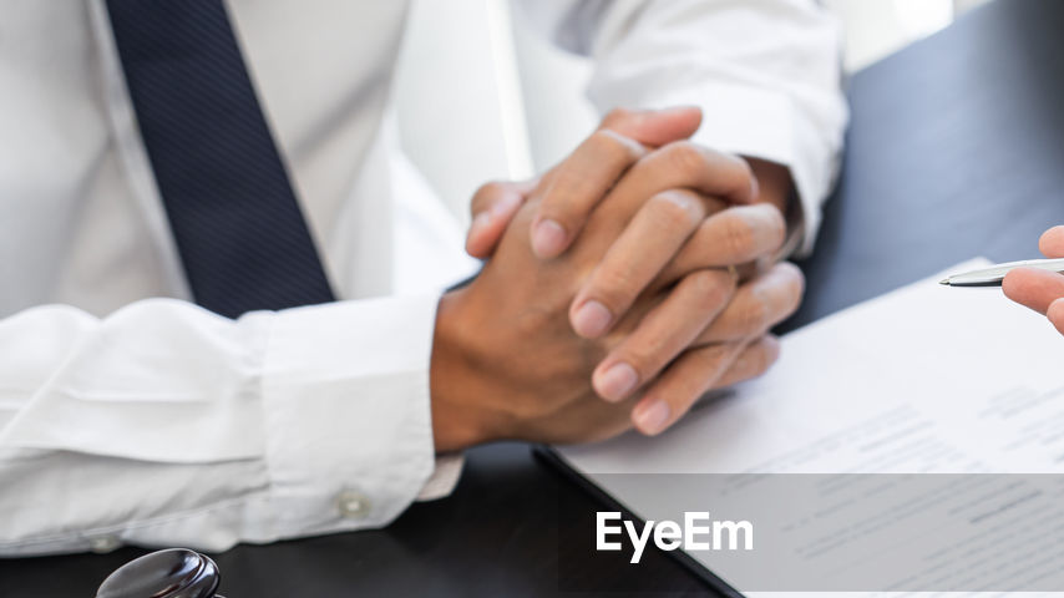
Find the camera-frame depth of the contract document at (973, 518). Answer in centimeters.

about 98.7 cm

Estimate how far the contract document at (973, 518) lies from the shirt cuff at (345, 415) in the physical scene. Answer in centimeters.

about 30.1 cm

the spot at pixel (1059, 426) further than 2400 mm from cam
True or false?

false

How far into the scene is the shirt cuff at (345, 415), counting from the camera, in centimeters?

about 105.7 cm

